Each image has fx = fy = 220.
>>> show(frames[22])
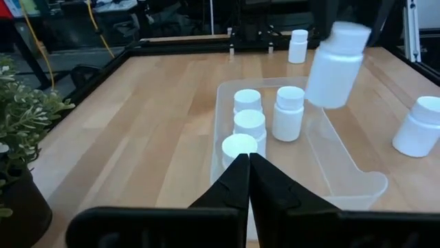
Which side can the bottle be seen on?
Right
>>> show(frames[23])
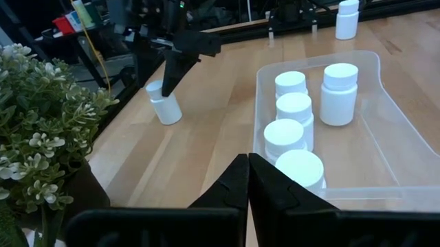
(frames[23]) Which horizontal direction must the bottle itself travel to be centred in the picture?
Left
